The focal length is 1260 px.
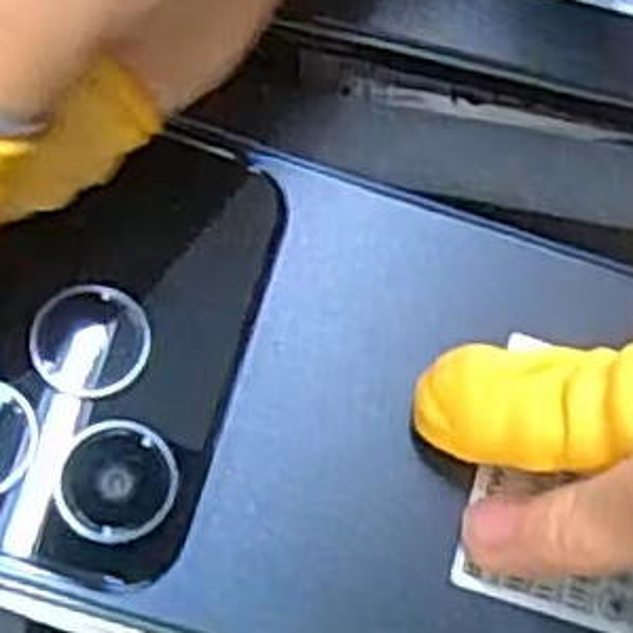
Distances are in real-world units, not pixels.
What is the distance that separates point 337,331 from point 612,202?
0.051 meters

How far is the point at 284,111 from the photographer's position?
0.207 m

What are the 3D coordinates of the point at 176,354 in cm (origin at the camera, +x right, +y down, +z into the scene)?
(-2.0, 0.6, 18.7)

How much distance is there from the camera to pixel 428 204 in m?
0.203

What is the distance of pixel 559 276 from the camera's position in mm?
202

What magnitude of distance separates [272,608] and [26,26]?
89mm

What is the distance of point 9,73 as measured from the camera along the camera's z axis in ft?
0.452

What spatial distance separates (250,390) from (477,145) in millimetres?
57

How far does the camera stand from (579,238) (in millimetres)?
203

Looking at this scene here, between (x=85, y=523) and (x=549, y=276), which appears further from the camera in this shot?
(x=549, y=276)

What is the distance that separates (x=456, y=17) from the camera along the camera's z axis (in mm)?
232

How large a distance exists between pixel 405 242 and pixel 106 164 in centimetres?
5.3

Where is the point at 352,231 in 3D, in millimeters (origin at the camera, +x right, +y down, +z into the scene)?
(6, -14, 200)

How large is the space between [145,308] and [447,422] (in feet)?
0.156

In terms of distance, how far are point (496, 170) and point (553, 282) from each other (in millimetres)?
21

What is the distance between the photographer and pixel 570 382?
0.586 ft

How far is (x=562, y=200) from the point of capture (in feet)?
0.674

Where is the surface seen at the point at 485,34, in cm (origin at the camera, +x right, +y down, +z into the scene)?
(3.2, -5.2, 23.2)

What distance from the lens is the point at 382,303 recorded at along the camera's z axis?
0.199 meters

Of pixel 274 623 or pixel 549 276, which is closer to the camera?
pixel 274 623

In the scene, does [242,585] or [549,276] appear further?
[549,276]
